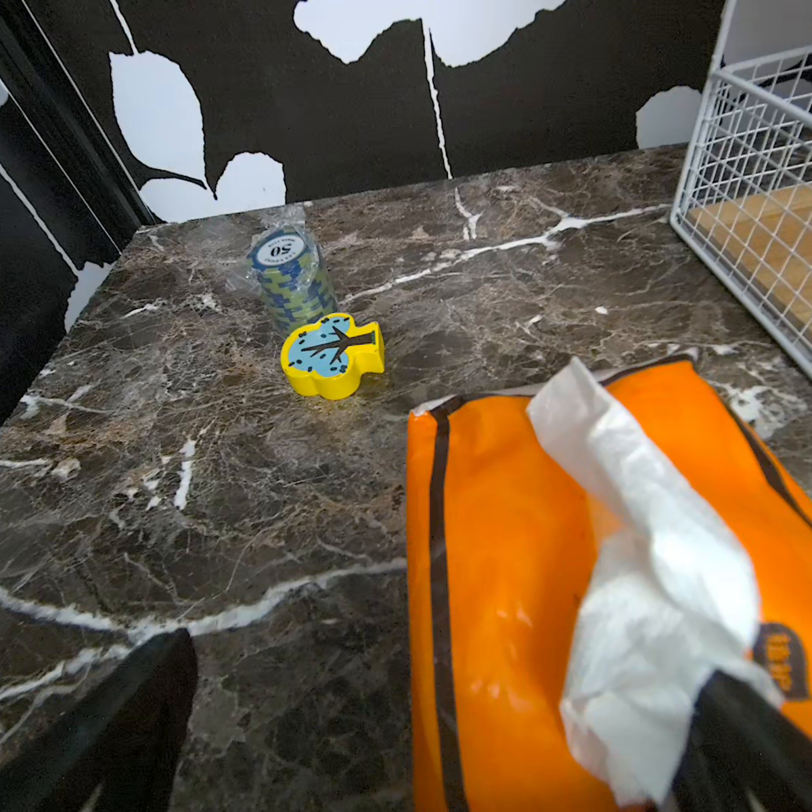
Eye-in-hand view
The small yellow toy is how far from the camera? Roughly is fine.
24 cm
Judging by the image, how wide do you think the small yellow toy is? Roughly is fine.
5 cm
